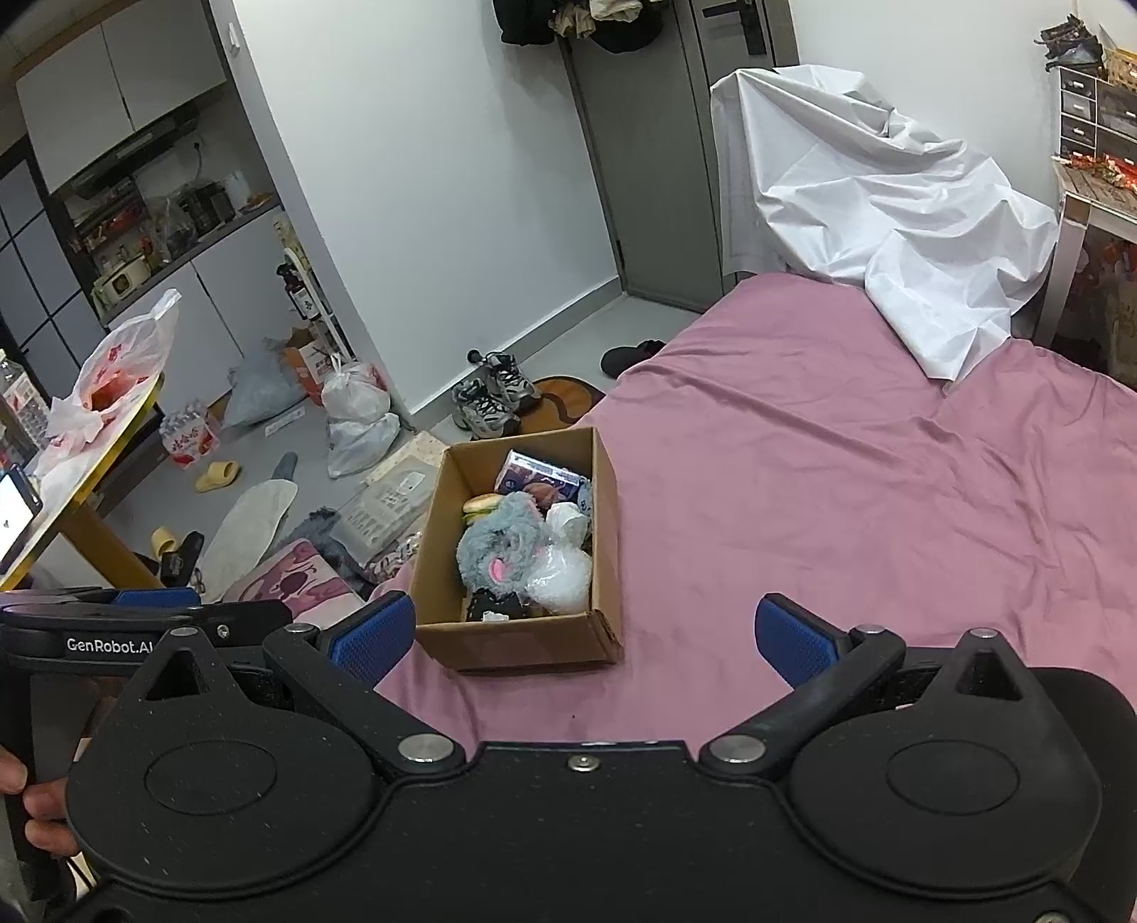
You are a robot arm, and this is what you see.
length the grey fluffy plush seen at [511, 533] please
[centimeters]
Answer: 9.3 centimeters
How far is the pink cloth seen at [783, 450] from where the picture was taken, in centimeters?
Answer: 52.3 centimeters
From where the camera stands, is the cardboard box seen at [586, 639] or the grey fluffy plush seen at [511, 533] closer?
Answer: the cardboard box
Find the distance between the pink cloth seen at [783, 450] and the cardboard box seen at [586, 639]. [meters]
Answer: 0.292 meters
